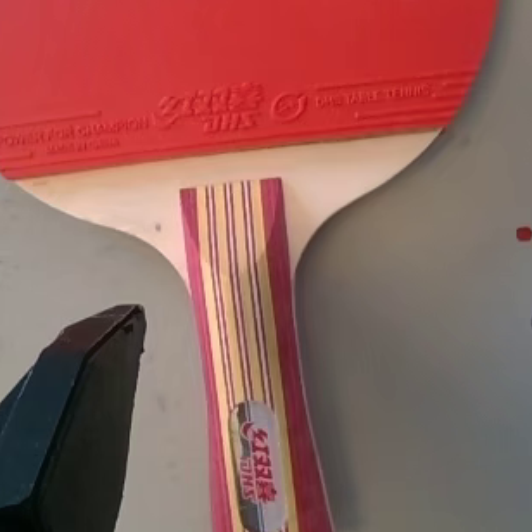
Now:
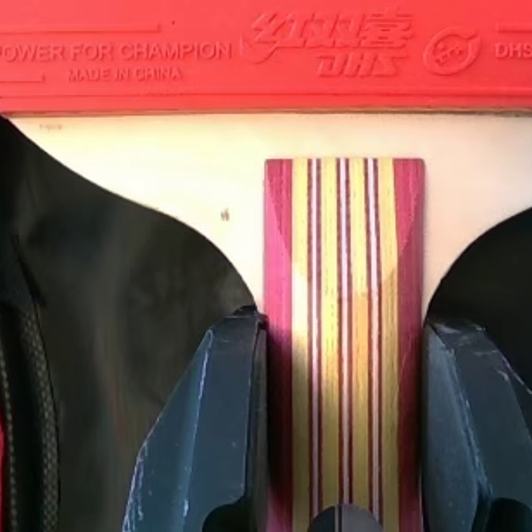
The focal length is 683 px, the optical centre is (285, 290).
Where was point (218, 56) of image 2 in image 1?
moved
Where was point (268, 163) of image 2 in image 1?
moved
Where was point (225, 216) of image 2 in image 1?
moved
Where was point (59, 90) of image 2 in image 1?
moved
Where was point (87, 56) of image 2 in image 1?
moved
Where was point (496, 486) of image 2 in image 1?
on the gripper
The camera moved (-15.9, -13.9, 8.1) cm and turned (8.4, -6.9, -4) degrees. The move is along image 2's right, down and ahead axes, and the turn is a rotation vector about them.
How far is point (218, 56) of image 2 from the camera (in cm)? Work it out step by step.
Same point in image 1: it moved, so can't triangulate
Depth ≈ 11.1 cm
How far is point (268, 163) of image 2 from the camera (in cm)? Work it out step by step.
Same point in image 1: it moved, so can't triangulate
Depth ≈ 11.5 cm
